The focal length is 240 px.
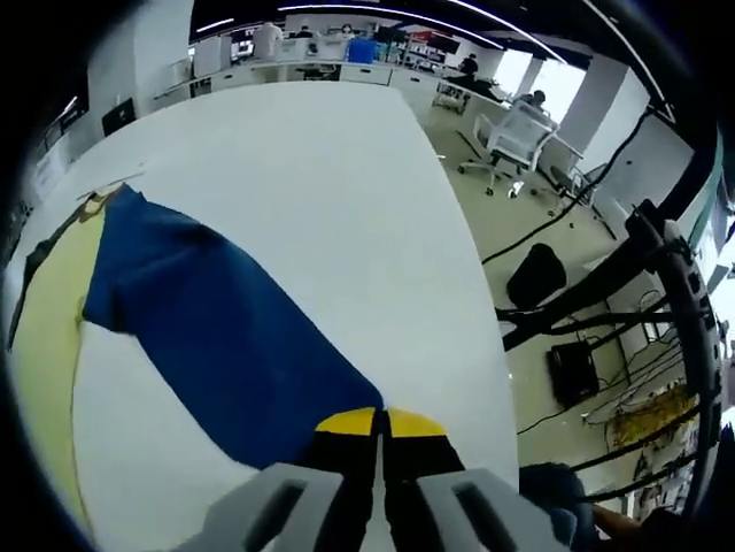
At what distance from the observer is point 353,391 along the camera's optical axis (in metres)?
0.114

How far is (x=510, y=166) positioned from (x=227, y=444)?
2784 millimetres

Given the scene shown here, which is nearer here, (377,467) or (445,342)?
(377,467)

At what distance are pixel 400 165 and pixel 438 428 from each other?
27.3cm

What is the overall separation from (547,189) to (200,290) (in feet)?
11.168

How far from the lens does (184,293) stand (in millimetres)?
115

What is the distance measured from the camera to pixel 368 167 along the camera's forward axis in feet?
0.798

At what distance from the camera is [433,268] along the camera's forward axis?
7.11 inches

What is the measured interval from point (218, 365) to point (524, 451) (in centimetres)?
127.7

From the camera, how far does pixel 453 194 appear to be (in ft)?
0.806

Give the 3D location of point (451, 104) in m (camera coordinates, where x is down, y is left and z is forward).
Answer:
(-3.474, -1.359, 3.226)

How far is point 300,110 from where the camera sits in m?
0.335

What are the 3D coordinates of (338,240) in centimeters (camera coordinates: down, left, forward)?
(-4.1, 2.9, 17.7)

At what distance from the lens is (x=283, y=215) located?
0.182m

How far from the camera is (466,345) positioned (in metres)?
0.151

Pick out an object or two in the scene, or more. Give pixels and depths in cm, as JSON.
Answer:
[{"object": "blue sleeve", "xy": [218, 334], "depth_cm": 11.1}]

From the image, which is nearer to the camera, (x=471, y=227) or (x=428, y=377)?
(x=428, y=377)
